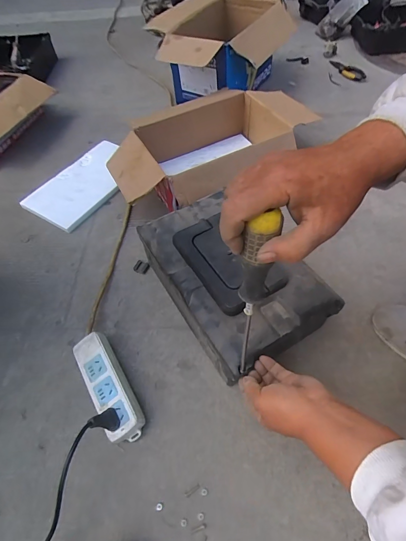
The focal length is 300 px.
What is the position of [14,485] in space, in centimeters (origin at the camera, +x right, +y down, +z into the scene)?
(-27.6, 31.5, 44.2)

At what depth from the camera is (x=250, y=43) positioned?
0.805m

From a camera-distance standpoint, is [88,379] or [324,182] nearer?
[324,182]

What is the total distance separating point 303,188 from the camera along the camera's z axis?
0.219m

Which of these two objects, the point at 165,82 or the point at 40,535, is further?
the point at 165,82

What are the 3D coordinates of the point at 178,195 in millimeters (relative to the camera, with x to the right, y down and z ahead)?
(-50, -152, 613)

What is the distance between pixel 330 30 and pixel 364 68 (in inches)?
13.28

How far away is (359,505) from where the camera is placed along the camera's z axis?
0.247 meters

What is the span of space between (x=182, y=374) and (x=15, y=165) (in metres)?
0.819

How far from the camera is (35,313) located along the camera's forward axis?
0.600m

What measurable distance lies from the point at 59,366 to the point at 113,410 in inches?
6.13

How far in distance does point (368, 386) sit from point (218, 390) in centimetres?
24.1

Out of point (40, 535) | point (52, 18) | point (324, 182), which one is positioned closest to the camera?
point (324, 182)

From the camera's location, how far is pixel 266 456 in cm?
43.9

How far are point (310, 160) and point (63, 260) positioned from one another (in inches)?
23.54

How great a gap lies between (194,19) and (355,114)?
60.1 cm

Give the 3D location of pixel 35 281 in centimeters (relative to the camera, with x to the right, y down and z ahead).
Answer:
(-35.9, 2.4, 64.7)

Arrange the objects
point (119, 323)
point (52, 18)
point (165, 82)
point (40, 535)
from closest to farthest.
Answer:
1. point (40, 535)
2. point (119, 323)
3. point (165, 82)
4. point (52, 18)

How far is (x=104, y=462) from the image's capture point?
445 millimetres

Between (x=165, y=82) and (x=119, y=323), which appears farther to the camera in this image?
(x=165, y=82)

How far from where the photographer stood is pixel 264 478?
0.424 metres

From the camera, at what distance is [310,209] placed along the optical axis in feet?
0.757

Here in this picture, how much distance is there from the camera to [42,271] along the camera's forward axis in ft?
2.174
